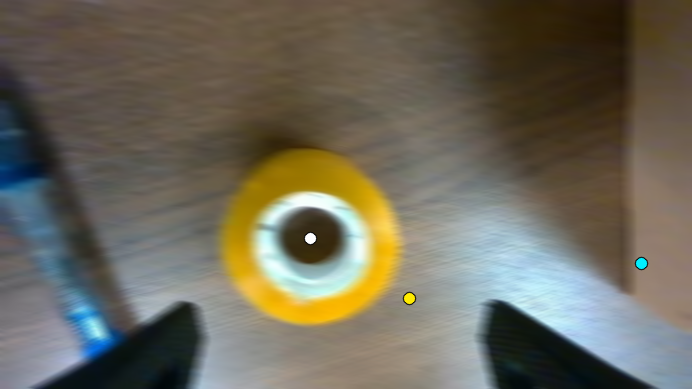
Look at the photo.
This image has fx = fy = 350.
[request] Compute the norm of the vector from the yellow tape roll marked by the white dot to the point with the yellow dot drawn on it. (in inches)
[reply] 1.9
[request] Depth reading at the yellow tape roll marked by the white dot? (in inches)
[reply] 5.0
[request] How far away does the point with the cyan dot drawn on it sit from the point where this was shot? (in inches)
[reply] 5.7
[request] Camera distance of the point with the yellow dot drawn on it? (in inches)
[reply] 5.5
